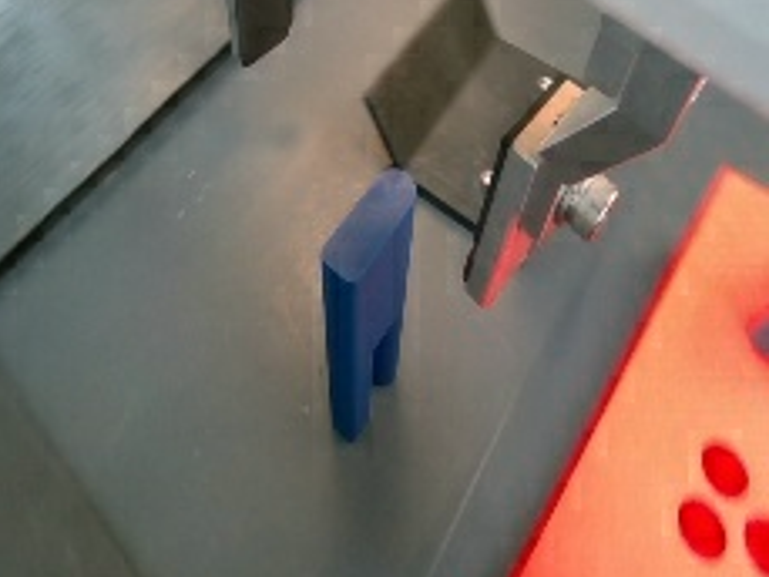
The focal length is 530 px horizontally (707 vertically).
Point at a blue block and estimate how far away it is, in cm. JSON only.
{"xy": [364, 266], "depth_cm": 16.5}
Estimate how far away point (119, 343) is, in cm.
27.1
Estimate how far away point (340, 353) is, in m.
0.193
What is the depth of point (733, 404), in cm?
19.1
